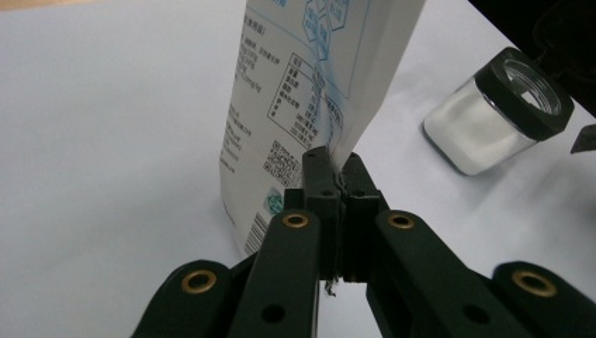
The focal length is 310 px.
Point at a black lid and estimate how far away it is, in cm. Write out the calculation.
Position in the image: (540, 123)
Edges: (490, 62), (563, 130)
Size in the image = √((563 - 490)² + (130 - 62)²) = 100 px
Actual size ≈ 7.1 cm
Distance from the camera = focal length · actual size / size in the image = 310 · 7.1 / 100 = 22.0 cm
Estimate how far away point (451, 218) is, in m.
0.252
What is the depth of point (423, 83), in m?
0.335
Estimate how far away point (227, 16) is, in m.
0.273
